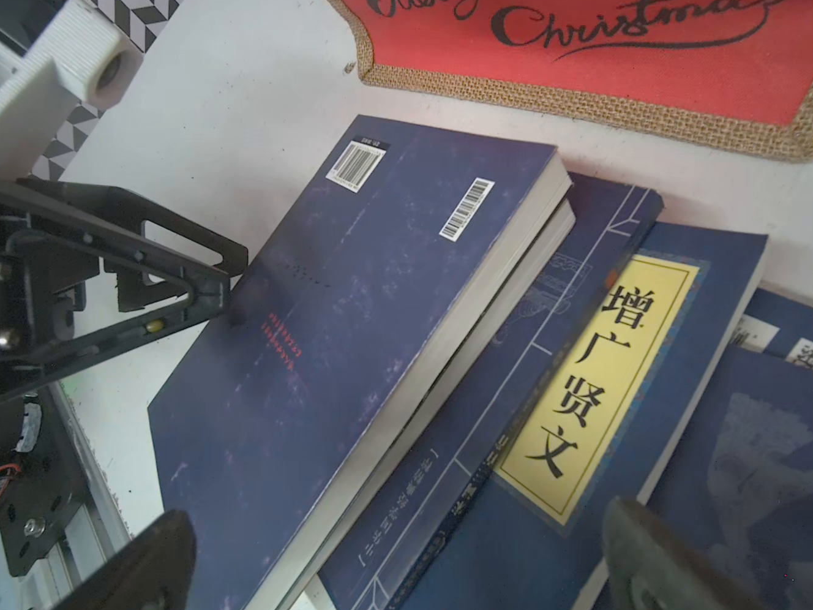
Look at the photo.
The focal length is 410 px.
Q: If the navy book located at column 510, row 587 is going to bump into the dark book located at column 784, row 329 by moving sideways, it has to move which way in the picture, right or left?
A: right
Q: Interpolating halfway from the navy book located at column 510, row 587 toward the dark book located at column 784, row 329, is the new point to the right or left of where you started?
A: right
Q: Which of the dark book located at column 784, row 329 or the navy book located at column 510, row 587 sits with a smaller gap to the image's upper border?
A: the dark book
Q: If a printer prints this photo starting from its top edge, which of the navy book located at column 510, row 587 or the dark book located at column 784, row 329 gets printed first?
A: the dark book
